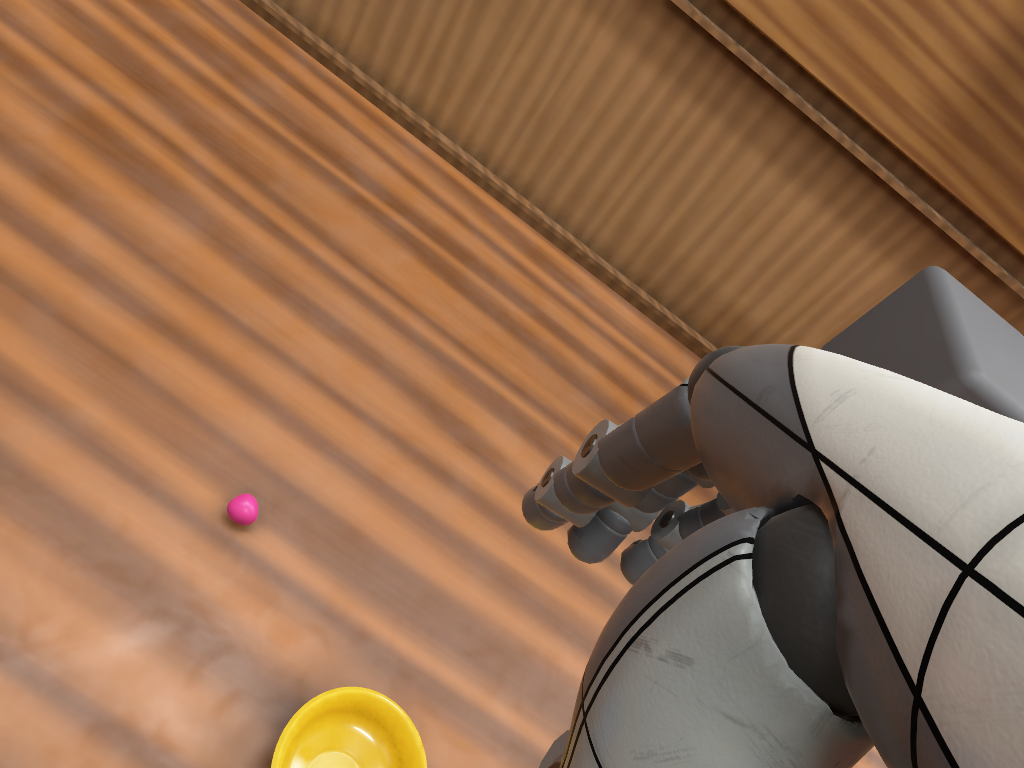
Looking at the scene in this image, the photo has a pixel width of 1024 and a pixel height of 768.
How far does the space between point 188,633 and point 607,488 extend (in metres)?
0.294

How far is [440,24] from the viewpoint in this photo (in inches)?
56.38

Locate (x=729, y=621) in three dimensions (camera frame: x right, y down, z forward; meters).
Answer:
(0.025, 0.027, 0.080)

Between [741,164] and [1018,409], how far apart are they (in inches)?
37.18

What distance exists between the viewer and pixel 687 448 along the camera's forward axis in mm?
149

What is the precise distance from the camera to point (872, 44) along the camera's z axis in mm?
1198

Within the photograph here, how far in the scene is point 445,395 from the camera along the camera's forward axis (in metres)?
0.581

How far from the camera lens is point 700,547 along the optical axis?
0.088 meters

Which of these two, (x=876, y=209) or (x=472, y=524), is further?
(x=876, y=209)

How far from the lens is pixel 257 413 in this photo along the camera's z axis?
18.71 inches

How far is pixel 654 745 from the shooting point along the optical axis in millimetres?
85

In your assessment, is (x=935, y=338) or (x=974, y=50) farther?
(x=974, y=50)

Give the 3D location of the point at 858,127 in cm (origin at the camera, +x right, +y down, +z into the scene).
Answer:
(63.9, -47.3, 130.6)

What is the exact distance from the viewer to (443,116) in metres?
1.540

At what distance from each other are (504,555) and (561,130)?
116.9cm

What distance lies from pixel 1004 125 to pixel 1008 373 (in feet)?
2.730

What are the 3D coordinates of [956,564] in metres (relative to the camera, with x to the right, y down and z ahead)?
(0.039, 0.016, 0.062)

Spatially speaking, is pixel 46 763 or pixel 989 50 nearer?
pixel 46 763

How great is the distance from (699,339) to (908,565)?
160.4 cm

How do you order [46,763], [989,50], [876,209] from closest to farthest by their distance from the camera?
[46,763] < [989,50] < [876,209]

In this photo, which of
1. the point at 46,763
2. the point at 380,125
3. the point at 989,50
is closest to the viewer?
the point at 46,763

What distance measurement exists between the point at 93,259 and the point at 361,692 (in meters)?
0.337

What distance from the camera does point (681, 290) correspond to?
1.599 metres
